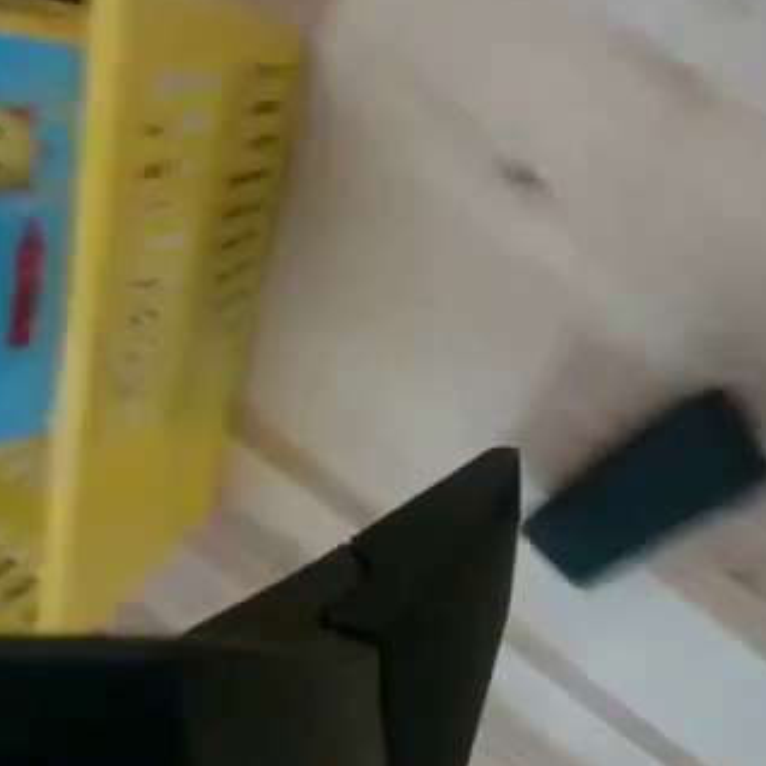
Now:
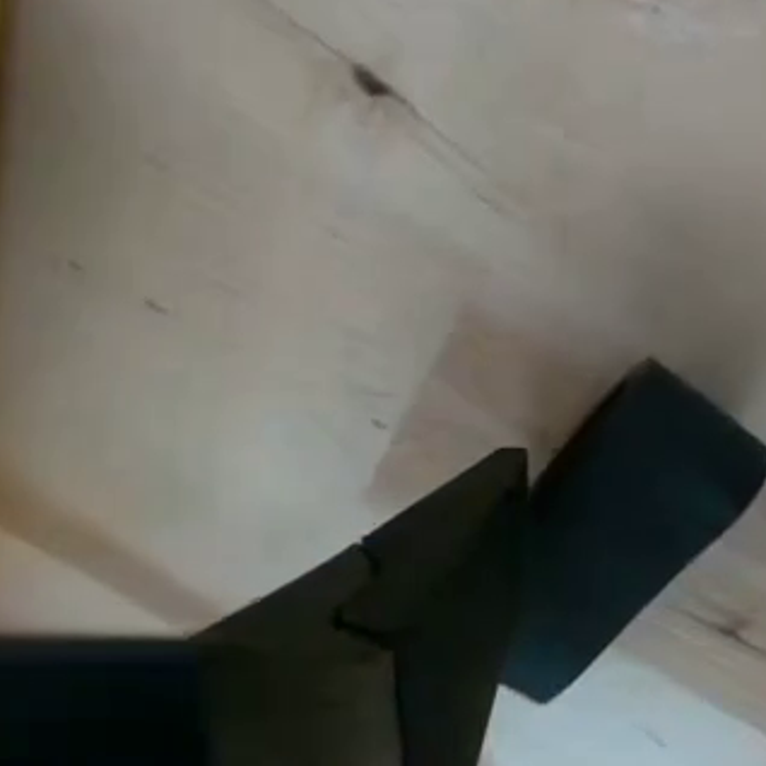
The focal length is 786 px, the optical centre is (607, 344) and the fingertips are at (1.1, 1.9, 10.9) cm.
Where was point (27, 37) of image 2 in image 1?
[308, 137]
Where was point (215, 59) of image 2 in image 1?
[430, 155]
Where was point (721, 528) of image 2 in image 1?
[743, 506]
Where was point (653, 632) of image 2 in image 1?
[682, 570]
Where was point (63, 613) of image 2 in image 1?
[289, 515]
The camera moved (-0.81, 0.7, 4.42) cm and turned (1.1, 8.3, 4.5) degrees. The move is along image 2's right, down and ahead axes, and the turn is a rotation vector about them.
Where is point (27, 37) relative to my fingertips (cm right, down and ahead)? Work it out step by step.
Match in image 1: (308, 137)
Lens distortion: small
With the camera's turn undone = (308, 137) rotated by (-1.1, -8.3, -4.5) degrees = (155, 169)
Parallax in y = 169 − 37 = 132 px
Pixels from centre = 169 − 344 = -175 px
Depth = (focal length × move down − pixels from centre × move ahead) / parallax = (786 × 0.7 − (-175) × 4.42) / 132 = (550.2 − (-773.5)) / 132 = 1323.7 / 132 = 10.0 cm
Right of the camera ≈ -7.5 cm
Down from the camera ≈ -4.0 cm
From the fingertips = (right, down, depth) − fingertips = (-7.5, -4.0, 10.0) − (1.1, 1.9, 10.9) = (-8.6, -5.9, -0.9) cm
If I closed now, would that point be between the fingertips? no
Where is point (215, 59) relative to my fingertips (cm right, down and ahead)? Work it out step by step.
Match in image 1: (430, 155)
Lens distortion: small
With the camera's turn undone = (430, 155) rotated by (-1.1, -8.3, -4.5) degrees = (292, 182)
Parallax in y = 182 − 59 = 123 px
Pixels from centre = 182 − 344 = -162 px
Depth = (focal length × move down − pixels from centre × move ahead) / parallax = (786 × 0.7 − (-162) × 4.42) / 123 = (550.2 − (-716.04)) / 123 = 1266.24 / 123 = 10.3 cm
Right of the camera = (x − centre x) × depth / focal length = (215 − 607) × 10.3 / 786 = -5.1 cm
Down from the camera = (y − centre y) × depth / focal length = (59 − 344) × 10.3 / 786 = -3.7 cm
From the fingertips = (right, down, depth) − fingertips = (-5.1, -3.7, 10.3) − (1.1, 1.9, 10.9) = (-6.2, -5.6, -0.6) cm
If I closed now, would that point be between the fingertips? no
